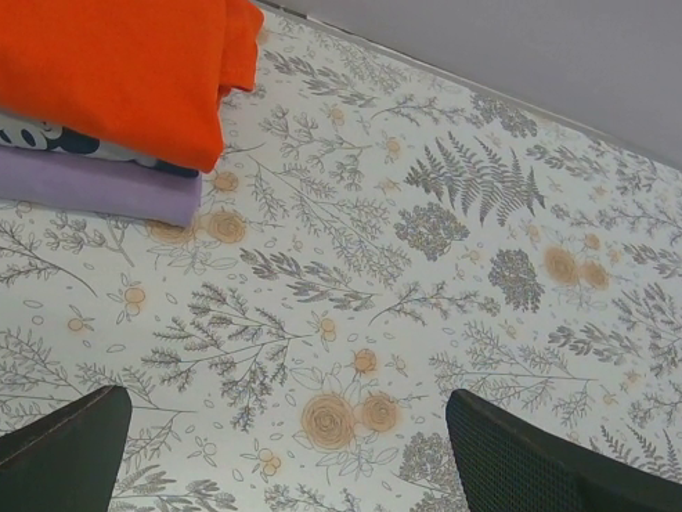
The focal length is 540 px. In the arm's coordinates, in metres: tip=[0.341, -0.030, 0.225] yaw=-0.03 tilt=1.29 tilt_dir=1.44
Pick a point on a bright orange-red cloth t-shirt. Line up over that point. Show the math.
Bright orange-red cloth t-shirt: pixel (136, 72)
Where the gripper would land: (172, 487)
Offset right in the image ≈ -0.056 m
Offset up in the image ≈ 0.225 m
Image right, in the arm's axes = (cos(yaw), sin(yaw)) = (cos(-0.03), sin(-0.03)) = (1.000, -0.030)
Image up, in the arm's axes = (-sin(yaw), cos(yaw)) = (0.030, 1.000)
Move = offset right · image right + offset up · image up = -0.056 · (1.000, -0.030) + 0.225 · (0.030, 1.000) = (-0.049, 0.227) m
Target = tip + move = (0.341, -0.030) + (-0.049, 0.227) = (0.292, 0.197) m
Length of the move = √((-0.049)² + 0.227²) = 0.232 m
Lined up before the move (within 0.02 m)? 0.232 ≥ 0.02, so no
